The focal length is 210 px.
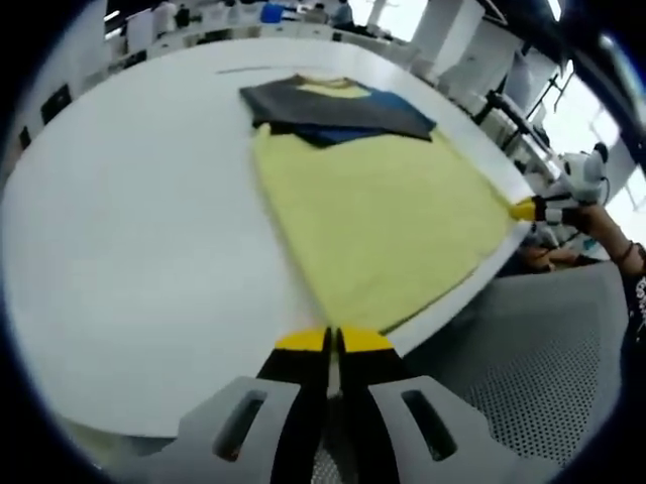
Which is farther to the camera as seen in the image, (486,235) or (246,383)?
(486,235)

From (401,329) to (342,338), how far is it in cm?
7.1

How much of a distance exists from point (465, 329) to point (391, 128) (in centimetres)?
28.0

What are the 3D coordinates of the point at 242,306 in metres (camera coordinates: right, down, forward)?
(-0.059, 0.046, 0.130)

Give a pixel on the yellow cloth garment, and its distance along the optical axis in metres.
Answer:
(379, 217), 0.184 metres

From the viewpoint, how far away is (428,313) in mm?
159

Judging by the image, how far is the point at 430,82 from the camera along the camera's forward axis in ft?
8.188

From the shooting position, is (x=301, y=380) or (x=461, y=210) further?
(x=461, y=210)

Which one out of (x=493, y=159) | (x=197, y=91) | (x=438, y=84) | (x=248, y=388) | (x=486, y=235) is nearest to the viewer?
(x=248, y=388)

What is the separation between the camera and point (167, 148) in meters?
0.182

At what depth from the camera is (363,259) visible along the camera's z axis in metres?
0.159

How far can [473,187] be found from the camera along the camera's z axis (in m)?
0.281

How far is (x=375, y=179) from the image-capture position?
0.218 m

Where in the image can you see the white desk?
(131,212)

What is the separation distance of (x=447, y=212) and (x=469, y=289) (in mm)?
93

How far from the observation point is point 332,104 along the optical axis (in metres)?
0.284

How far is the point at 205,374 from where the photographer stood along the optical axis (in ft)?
0.325

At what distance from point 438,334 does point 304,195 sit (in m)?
0.173

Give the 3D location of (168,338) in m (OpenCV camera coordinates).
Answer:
(-0.111, 0.069, 0.102)
